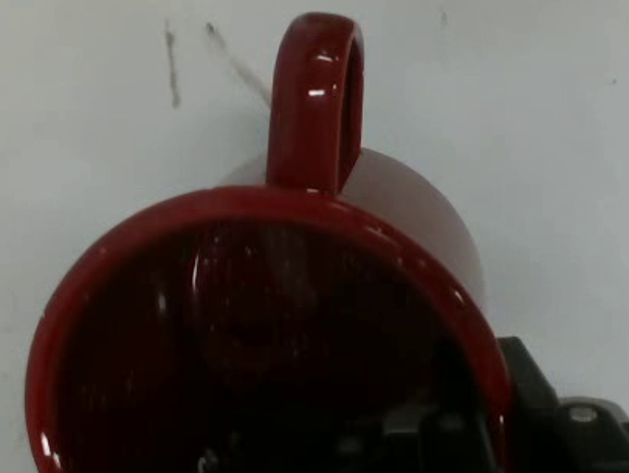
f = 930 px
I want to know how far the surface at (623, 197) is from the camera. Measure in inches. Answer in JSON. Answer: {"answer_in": 11.7}
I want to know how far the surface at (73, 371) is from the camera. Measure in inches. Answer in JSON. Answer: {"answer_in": 7.5}
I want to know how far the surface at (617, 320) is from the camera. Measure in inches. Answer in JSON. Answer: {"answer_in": 11.7}
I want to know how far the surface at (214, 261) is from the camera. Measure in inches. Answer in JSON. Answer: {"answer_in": 9.2}
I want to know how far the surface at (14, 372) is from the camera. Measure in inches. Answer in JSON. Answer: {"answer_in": 13.3}
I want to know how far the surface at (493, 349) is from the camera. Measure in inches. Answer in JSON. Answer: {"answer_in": 6.6}
